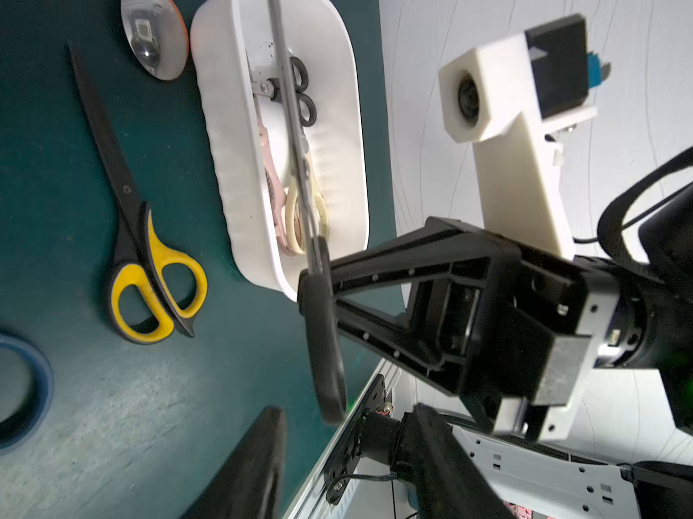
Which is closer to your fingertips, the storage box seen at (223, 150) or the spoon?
storage box
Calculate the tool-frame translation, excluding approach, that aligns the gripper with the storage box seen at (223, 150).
0.095 m left, 0.054 m up
